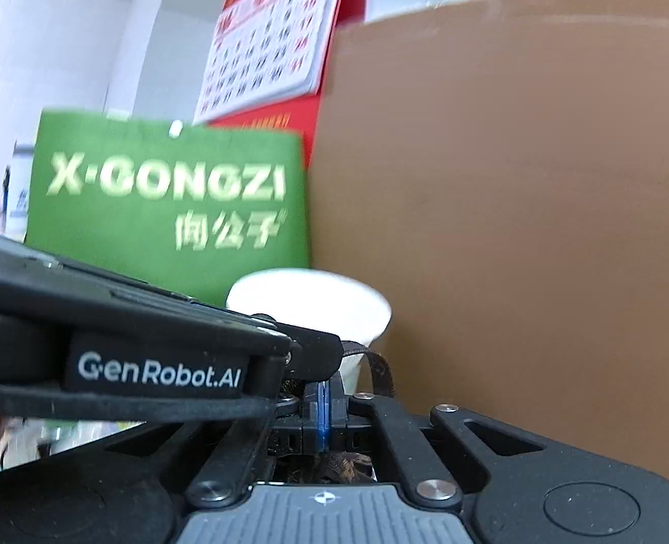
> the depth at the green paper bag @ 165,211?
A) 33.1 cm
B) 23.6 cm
A
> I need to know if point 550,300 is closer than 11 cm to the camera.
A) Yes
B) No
B
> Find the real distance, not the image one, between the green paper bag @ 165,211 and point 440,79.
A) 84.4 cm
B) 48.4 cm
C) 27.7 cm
C
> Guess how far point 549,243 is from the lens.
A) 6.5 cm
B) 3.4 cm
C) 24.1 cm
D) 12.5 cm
C
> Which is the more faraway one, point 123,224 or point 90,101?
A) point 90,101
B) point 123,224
A
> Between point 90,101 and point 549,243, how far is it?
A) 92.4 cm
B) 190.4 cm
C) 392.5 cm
B
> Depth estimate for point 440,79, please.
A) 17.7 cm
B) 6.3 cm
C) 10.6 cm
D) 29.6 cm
D
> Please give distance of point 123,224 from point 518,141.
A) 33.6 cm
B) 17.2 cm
A
